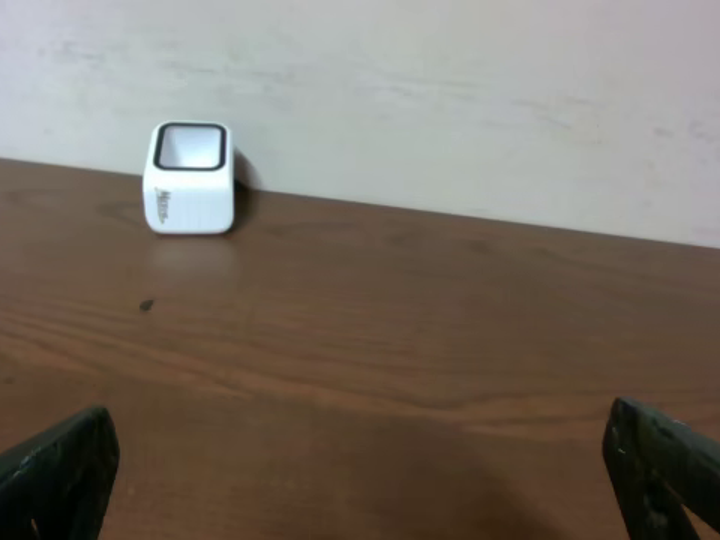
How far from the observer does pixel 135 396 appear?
0.31m

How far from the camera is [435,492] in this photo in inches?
10.87

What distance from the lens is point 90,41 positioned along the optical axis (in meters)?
0.54

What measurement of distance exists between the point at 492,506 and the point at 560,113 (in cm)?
41.1

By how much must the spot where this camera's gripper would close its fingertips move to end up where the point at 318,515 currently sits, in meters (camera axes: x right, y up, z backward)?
(-0.020, -0.096, -0.162)

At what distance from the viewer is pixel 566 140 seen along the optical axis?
0.53 metres

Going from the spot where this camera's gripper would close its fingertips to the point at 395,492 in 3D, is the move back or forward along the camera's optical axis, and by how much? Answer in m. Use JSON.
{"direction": "forward", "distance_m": 0.179}

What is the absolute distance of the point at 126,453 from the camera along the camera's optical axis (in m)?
0.28

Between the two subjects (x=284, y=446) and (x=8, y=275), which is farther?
(x=8, y=275)

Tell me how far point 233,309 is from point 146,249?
0.437 feet

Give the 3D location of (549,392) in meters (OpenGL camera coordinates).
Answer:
(0.138, -0.089, -0.356)

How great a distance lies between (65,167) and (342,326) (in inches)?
18.68

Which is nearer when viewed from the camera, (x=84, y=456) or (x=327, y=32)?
(x=84, y=456)

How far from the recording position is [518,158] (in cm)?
54.9

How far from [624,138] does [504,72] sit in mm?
150

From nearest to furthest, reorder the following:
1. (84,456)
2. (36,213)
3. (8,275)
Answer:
(84,456)
(8,275)
(36,213)

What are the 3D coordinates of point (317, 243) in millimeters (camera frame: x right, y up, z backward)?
(-45, 28, -511)

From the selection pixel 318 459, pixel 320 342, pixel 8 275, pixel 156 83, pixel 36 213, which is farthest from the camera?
pixel 156 83

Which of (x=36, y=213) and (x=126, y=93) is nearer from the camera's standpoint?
(x=36, y=213)

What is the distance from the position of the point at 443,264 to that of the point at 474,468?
0.24 metres

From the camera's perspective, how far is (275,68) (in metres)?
0.53

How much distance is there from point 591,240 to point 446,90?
9.77 inches

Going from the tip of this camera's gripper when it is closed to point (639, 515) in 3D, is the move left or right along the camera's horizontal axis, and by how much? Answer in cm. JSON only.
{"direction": "right", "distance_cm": 5.1}

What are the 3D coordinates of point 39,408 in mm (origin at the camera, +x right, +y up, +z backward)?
(-199, -86, -296)

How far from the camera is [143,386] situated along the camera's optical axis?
0.32 metres

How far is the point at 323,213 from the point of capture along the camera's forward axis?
577 mm

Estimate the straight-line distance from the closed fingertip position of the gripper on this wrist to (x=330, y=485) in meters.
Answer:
0.20
